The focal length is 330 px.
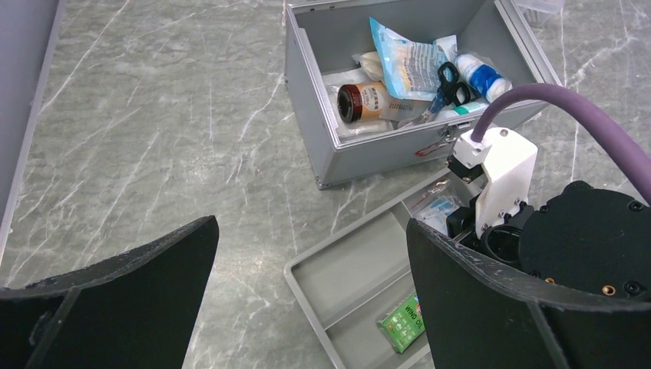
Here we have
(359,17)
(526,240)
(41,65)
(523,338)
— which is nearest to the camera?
(523,338)

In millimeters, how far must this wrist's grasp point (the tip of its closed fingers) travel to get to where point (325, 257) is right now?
227

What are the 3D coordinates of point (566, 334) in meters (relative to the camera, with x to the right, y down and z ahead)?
(0.039, 0.024, 0.052)

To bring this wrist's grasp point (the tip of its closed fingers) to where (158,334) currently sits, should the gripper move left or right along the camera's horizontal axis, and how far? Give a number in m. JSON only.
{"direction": "left", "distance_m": 0.043}

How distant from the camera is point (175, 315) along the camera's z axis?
10.9cm

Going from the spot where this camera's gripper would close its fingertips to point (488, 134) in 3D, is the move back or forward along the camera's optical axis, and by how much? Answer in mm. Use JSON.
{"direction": "forward", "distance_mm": 92}

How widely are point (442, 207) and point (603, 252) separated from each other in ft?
0.839

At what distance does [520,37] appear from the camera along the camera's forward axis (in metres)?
0.357

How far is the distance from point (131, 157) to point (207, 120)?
0.094 metres

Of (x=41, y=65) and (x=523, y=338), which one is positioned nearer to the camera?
(x=523, y=338)

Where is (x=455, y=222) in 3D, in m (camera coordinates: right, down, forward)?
(0.104, 0.028, 0.261)

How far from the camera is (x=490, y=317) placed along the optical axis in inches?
2.95

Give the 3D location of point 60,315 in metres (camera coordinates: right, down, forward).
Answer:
(-0.050, 0.024, 0.062)

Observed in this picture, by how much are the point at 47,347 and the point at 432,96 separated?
16.37 inches

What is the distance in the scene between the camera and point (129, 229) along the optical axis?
350mm

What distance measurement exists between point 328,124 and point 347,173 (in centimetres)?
9.0

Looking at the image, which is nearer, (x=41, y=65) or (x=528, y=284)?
(x=528, y=284)

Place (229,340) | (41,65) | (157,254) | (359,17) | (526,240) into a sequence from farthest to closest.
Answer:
(41,65)
(359,17)
(229,340)
(526,240)
(157,254)

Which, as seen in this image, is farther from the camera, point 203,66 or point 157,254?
point 203,66

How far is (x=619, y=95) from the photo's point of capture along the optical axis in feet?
1.653

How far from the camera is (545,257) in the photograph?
0.158m

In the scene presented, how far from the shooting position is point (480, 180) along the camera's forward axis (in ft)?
0.808

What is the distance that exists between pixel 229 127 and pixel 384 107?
0.186 metres

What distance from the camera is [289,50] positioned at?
35.4cm

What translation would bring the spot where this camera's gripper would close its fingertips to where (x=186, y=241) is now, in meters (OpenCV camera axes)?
(-0.042, 0.002, -0.034)

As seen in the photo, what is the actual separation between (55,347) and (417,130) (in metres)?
0.281

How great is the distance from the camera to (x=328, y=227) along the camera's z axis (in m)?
0.380
